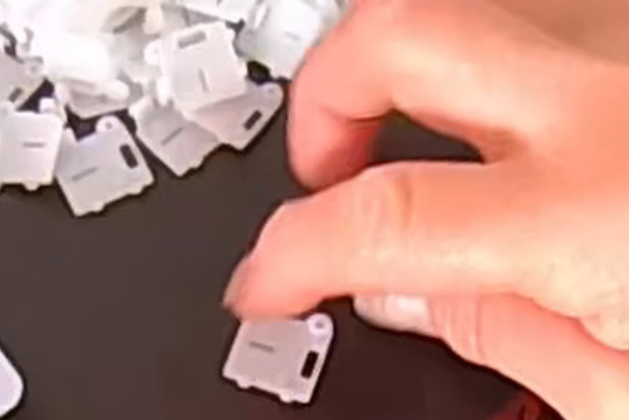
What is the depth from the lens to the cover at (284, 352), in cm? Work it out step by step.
Edge pixels: (225, 358), (327, 358)
Actual size across the view ~ 2.3 cm
Size in the image = 327 - 225 = 102 px
Focal length ~ 1270 px
Depth = focal length * actual size / size in the image = 1270 * 2.3 / 102 = 28.6 cm
